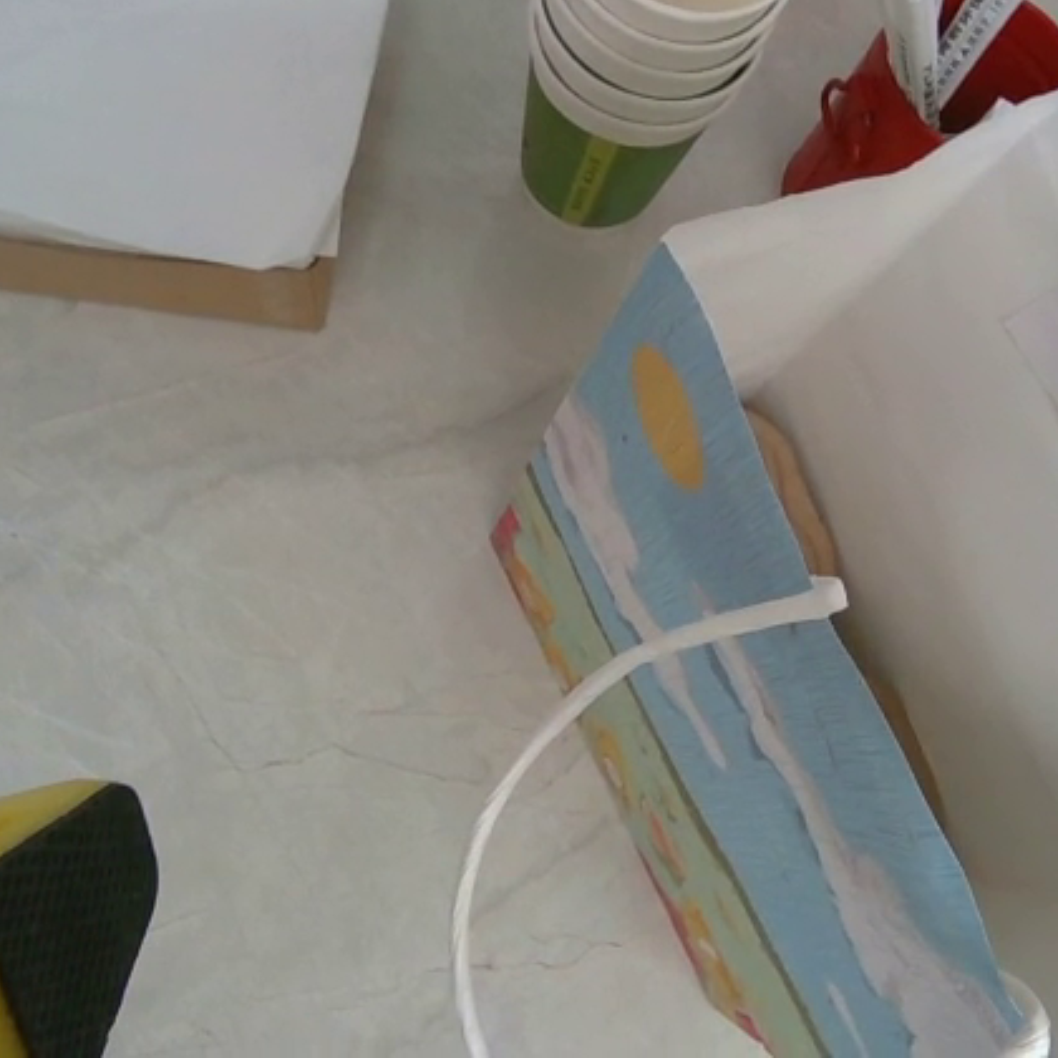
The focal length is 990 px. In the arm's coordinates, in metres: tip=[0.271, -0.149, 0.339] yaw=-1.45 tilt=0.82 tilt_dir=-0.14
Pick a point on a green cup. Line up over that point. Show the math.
Green cup: at (595, 164)
Going straight down, the gripper lands at: (412, 808)
Gap right in the picture: about 0.053 m
Gap up in the picture: about 0.247 m
Picture right, in the arm's axes = (cos(yaw), sin(yaw)) = (cos(-1.45), sin(-1.45)) = (0.121, -0.993)
Picture up, in the arm's axes = (-sin(yaw), cos(yaw)) = (0.993, 0.121)
Move = gap right * picture right + gap up * picture up = 0.053 * (0.121, -0.993) + 0.247 * (0.993, 0.121) = (0.252, -0.023) m
New position = tip + move = (0.271, -0.149) + (0.252, -0.023) = (0.523, -0.172) m
Length of the move = sqrt(0.252^2 + (-0.023)^2) = 0.253 m
Lined up already (within 0.02 m)? 0.253 >= 0.02, so no
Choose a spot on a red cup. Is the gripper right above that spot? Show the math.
Red cup: at (870, 132)
Going straight down, the gripper lands at: (412, 808)
Gap right in the picture: about 0.169 m
Gap up in the picture: about 0.271 m
Picture right, in the arm's axes = (cos(yaw), sin(yaw)) = (cos(-1.45), sin(-1.45)) = (0.121, -0.993)
Picture up, in the arm's axes = (-sin(yaw), cos(yaw)) = (0.993, 0.121)
Move = gap right * picture right + gap up * picture up = 0.169 * (0.121, -0.993) + 0.271 * (0.993, 0.121) = (0.290, -0.135) m
New position = tip + move = (0.271, -0.149) + (0.290, -0.135) = (0.561, -0.284) m
Length of the move = sqrt(0.290^2 + (-0.135)^2) = 0.320 m
Lined up (within 0.02 m)? 0.320 >= 0.02, so no
